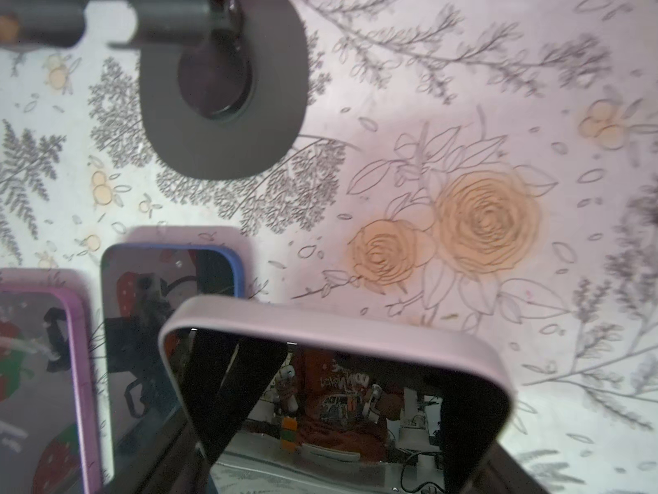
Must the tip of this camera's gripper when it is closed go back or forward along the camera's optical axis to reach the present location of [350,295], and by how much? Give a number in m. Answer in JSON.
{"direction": "forward", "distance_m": 0.027}

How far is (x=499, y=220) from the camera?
0.365 feet

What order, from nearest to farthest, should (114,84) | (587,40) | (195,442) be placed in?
(195,442)
(587,40)
(114,84)

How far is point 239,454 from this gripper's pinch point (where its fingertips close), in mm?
44

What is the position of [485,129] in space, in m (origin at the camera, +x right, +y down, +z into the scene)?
(0.061, -0.043, 0.109)

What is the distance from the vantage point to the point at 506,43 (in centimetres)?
10.6

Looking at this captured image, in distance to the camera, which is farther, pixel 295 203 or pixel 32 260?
pixel 32 260

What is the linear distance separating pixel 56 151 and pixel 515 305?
0.749 feet

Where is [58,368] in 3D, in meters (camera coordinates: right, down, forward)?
(-0.136, 0.057, 0.137)

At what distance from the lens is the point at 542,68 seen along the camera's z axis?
10.5 centimetres

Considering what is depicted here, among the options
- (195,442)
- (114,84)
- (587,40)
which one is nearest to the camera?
(195,442)

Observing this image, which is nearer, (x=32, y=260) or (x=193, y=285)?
(x=193, y=285)

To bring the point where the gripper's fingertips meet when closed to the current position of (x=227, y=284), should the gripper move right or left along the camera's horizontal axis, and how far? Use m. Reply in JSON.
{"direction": "left", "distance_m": 0.041}

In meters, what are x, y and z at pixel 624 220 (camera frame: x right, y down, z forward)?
(0.109, -0.009, 0.105)

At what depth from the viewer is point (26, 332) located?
13.8cm

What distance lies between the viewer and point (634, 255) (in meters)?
0.106

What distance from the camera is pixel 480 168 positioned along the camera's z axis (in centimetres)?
11.1

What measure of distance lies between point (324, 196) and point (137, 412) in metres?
0.134

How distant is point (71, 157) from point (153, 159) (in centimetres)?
4.8

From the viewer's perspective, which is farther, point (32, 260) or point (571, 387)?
point (32, 260)

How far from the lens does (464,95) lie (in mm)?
109

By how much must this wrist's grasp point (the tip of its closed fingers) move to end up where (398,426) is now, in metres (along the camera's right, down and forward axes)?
(0.030, 0.016, 0.012)

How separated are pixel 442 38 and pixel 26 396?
25.5 centimetres

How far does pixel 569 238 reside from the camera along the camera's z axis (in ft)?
0.356

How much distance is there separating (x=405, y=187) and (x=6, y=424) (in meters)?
0.237

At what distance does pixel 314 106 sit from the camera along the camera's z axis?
118 millimetres

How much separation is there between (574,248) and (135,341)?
0.630 ft
